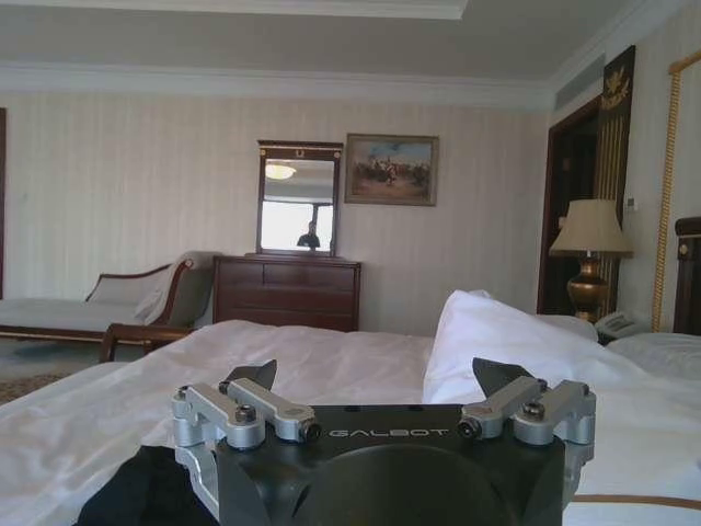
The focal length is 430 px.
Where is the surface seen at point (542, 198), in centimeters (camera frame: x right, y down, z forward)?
(164.5, -59.6, 370.0)

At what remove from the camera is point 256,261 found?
3321mm

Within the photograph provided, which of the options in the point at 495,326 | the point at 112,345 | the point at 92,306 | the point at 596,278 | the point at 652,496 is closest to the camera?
the point at 652,496

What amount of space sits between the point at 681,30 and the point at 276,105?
2.797m

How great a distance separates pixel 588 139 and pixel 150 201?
11.876 ft

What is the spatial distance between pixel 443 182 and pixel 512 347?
3.332 meters

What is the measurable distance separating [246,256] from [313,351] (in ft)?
6.836

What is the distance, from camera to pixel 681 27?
2.130 meters

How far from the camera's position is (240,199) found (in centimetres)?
377.0

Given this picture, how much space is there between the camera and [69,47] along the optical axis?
11.149ft

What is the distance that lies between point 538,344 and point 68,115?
14.665 feet

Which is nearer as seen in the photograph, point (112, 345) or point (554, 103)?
point (112, 345)

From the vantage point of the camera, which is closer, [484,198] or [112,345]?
[112,345]

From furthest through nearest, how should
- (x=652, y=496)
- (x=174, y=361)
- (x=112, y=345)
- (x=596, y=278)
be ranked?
(x=596, y=278) → (x=112, y=345) → (x=174, y=361) → (x=652, y=496)

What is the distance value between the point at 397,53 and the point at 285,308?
2111mm

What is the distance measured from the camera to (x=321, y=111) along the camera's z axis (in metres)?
3.726

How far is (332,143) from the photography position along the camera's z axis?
12.001 feet

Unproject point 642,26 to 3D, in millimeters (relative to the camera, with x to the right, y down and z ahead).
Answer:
(1655, -1371, 2441)

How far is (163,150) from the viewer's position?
12.376 feet

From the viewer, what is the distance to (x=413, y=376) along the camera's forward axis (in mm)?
1218

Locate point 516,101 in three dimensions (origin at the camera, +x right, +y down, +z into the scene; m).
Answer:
(1.411, -1.425, 3.674)

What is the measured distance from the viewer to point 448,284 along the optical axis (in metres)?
3.747

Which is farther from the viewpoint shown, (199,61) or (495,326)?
(199,61)
